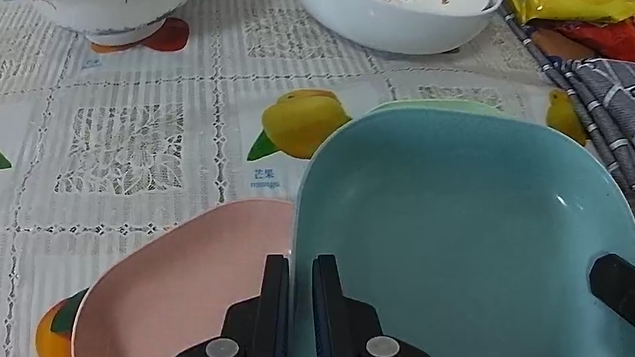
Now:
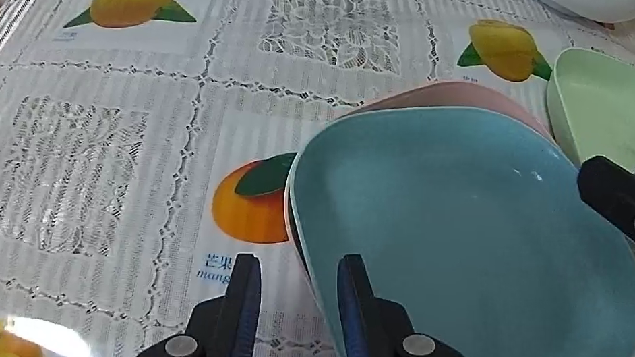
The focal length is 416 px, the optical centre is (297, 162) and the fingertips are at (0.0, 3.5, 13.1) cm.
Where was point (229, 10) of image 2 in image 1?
[37, 149]
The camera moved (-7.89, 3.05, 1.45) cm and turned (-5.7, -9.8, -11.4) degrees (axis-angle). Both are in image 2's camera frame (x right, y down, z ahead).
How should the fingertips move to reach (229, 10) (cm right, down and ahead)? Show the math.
Match in image 1: (37, 149)
Lens distortion: too large to triangulate
Estimated depth ≈ 24.0 cm
Right of the camera ≈ -4.2 cm
Down from the camera ≈ -9.3 cm
Offset = (right, down, depth) − fingertips = (-4.2, -9.3, 24.0) − (0.0, 3.5, 13.1) = (-4.2, -12.8, 10.9) cm
Between the fingers? no
